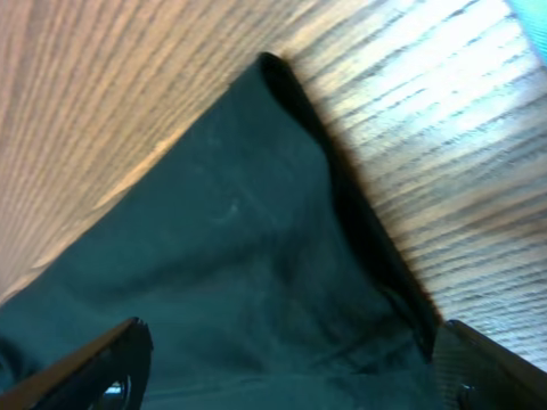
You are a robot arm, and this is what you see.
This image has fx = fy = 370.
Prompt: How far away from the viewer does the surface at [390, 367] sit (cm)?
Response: 12.8 centimetres

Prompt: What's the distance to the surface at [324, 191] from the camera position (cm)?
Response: 12.2 centimetres

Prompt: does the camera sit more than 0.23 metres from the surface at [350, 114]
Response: no

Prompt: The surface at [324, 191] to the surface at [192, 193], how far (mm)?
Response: 75 millimetres

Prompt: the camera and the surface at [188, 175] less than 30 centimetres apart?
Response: yes

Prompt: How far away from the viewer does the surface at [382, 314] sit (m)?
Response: 0.118 metres

